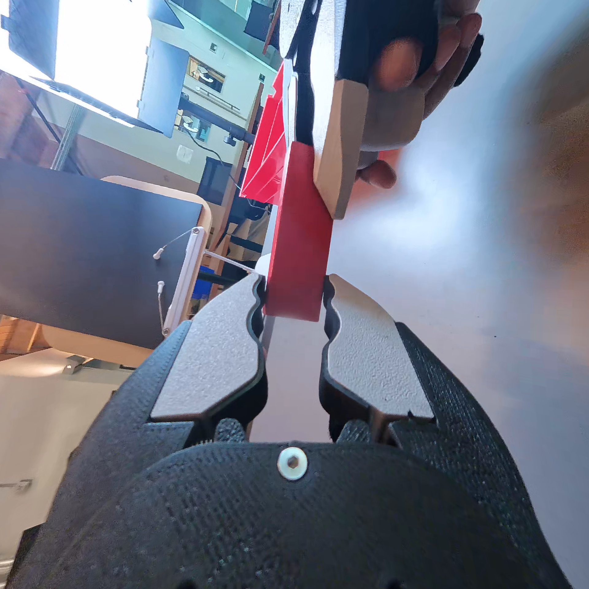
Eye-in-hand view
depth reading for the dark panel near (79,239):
46.3 cm.
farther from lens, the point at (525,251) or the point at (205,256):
The point at (205,256).
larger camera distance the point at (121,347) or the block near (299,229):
The point at (121,347).
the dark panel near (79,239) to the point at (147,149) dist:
491.9 cm.
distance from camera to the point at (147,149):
422.1 cm.
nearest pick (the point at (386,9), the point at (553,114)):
The point at (386,9).
